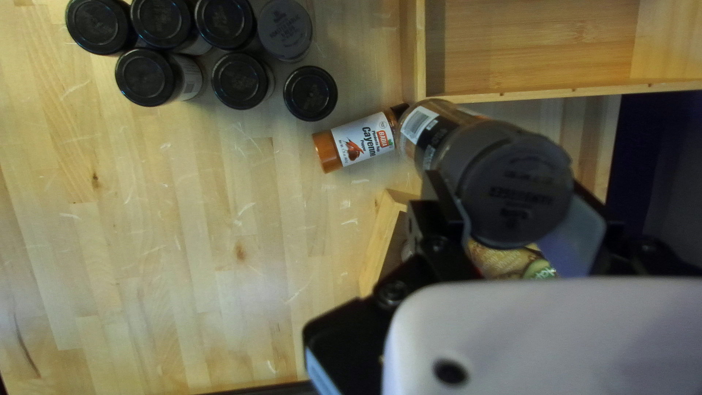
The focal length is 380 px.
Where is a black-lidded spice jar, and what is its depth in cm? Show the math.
Pixel: (242, 76)
Edge pixels: (214, 68), (269, 96)
Size in pixels = sqrt((269 - 214)^2 + (96 - 68)^2) = 62 px
True size ≈ 4.7 cm
Depth = focal length * true size / size in pixels = 380 * 4.7 / 62 = 28.8 cm
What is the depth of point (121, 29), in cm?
28.4
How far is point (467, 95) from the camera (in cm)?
36.0
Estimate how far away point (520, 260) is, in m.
0.403
